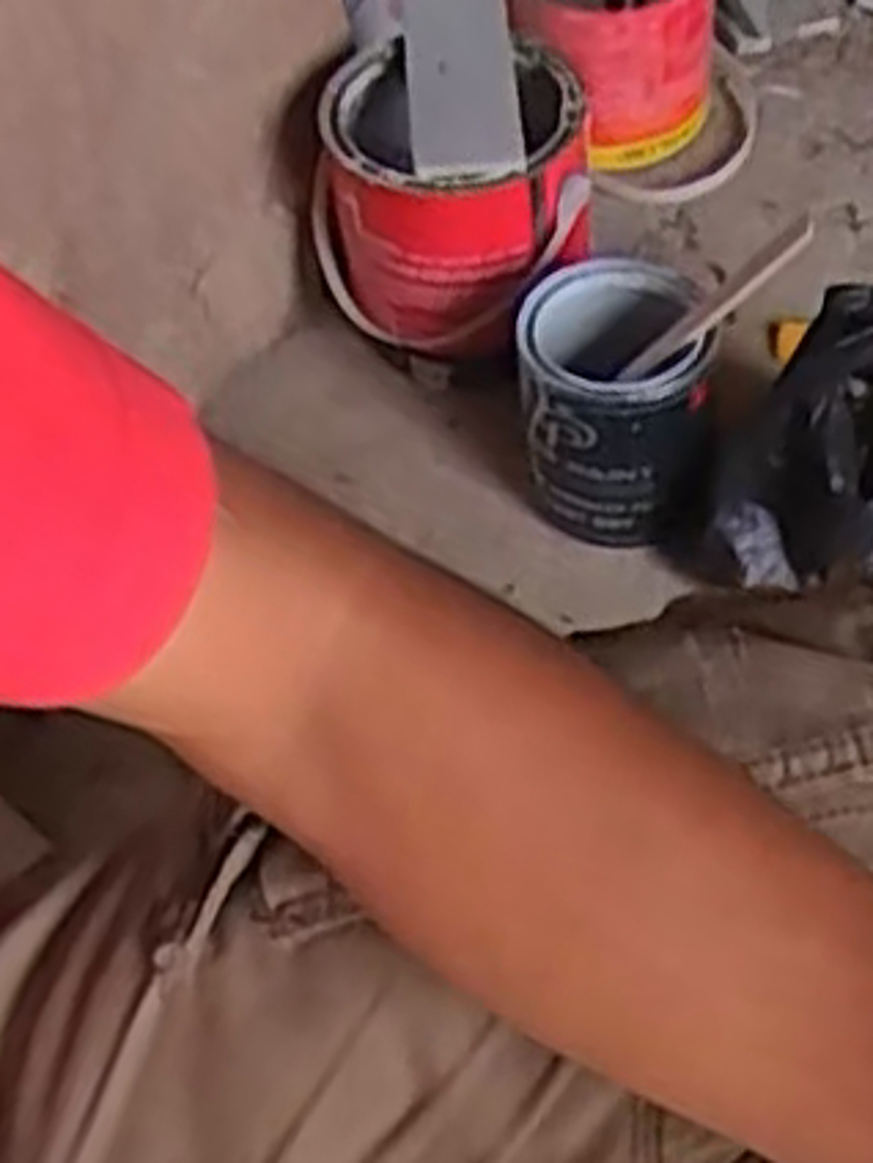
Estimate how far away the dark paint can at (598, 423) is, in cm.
94.1
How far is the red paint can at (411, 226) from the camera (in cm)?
99.6
